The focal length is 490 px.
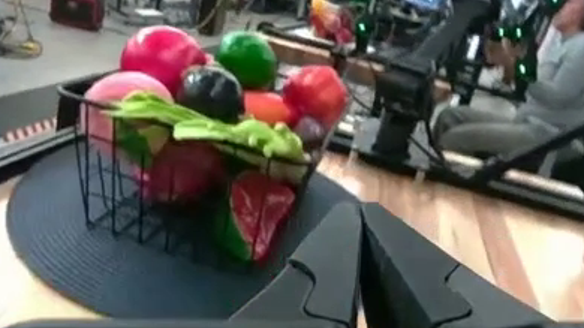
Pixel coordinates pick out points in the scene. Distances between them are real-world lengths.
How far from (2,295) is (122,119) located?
0.484 ft

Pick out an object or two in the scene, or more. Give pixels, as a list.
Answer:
- black wire basket [125, 192]

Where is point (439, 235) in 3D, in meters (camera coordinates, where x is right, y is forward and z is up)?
(0.176, 0.574, -0.086)

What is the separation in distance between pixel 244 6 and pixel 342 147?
5183 mm

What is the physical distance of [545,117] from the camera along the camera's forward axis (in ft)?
5.727

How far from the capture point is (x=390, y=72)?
2.345 feet

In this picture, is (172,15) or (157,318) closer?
(157,318)

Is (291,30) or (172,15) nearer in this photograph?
(291,30)

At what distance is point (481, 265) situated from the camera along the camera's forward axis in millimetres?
528

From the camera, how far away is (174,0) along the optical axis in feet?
18.323

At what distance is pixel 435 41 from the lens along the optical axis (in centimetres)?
71.9

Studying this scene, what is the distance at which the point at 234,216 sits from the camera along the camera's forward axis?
43.8 cm

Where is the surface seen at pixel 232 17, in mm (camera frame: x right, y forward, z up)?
(-684, 5630, 1713)

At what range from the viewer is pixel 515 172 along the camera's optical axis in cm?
79.0

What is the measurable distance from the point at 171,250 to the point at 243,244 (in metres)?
0.063

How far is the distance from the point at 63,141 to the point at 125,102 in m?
0.248

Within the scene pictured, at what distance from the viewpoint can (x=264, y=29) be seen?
1.930m

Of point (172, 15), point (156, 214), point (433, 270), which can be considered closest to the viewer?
point (433, 270)
